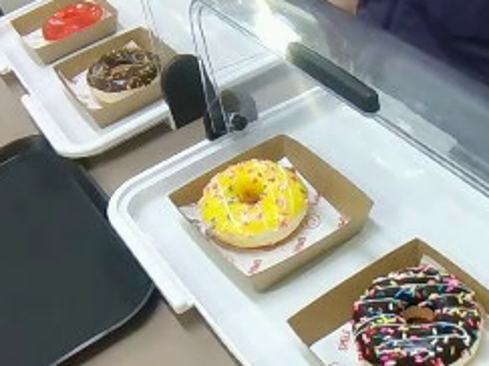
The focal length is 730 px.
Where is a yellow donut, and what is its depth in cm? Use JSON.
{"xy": [254, 200], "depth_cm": 63.6}
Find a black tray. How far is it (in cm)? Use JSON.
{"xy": [3, 274], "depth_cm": 64.3}
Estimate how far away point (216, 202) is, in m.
0.622
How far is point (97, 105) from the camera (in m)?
0.800
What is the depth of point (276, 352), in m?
0.544
